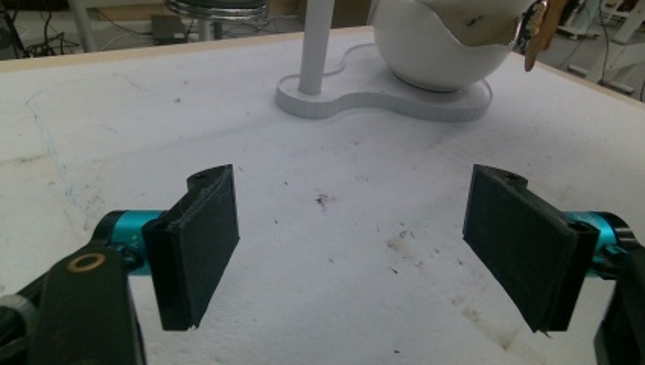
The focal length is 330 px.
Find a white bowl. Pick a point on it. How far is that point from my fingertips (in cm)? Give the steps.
Where the fingertips would meet: at (350, 204), depth ≈ 11.4 cm
White bowl: at (437, 64), depth ≈ 29.8 cm
Ahead = object depth - fingertip depth = 29.8 - 11.4 = 18.4 cm
Right of the fingertips ≈ 9.4 cm
Down from the fingertips ≈ -11.4 cm
Straight-line distance = sqrt(ahead^2 + right^2 + down^2) = sqrt(18.4^2 + 9.4^2 + (-11.4)^2) = 23.6 cm
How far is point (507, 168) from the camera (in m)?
0.272
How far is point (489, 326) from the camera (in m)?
0.160
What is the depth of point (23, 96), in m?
0.243
